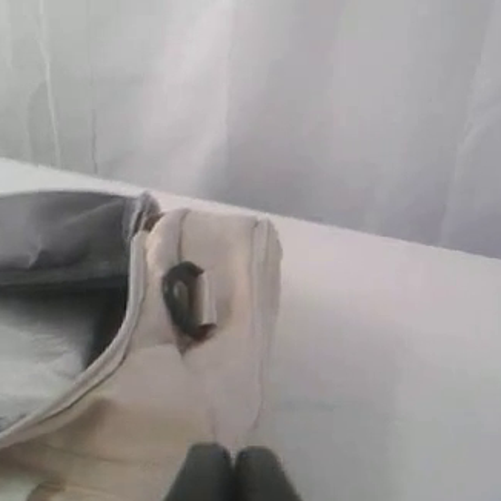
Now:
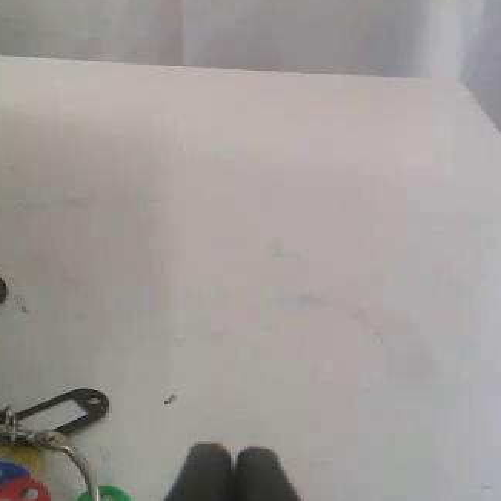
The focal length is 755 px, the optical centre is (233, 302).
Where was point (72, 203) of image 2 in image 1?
[322, 407]
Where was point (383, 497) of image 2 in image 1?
out of view
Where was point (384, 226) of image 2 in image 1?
out of view
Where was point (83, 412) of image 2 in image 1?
out of view
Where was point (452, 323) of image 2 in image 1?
out of view
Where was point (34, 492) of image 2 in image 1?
out of view
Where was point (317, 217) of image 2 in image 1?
out of view
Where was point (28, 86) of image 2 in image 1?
[298, 256]
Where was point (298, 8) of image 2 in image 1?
out of view
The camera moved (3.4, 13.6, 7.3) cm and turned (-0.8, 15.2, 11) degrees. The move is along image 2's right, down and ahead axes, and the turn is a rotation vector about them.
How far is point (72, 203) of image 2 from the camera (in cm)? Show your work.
In image 1: (322, 407)
Lens distortion: small
Without the rotation = (322, 407) rotated by (0.8, -15.2, -11) degrees = (139, 397)
Parallax in y = 397 - 203 = 194 px
Pixels from centre = 397 - 302 = 95 px
Depth = (focal length * move down - pixels from centre * move ahead) / parallax = (755 * 13.6 - 95 * 7.3) / 194 = (10268 - 693.5) / 194 = 9574.5 / 194 = 49.4 cm
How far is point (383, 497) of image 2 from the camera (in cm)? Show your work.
In image 1: out of view, so can't triangulate
Depth by eye ~ 31.9 cm
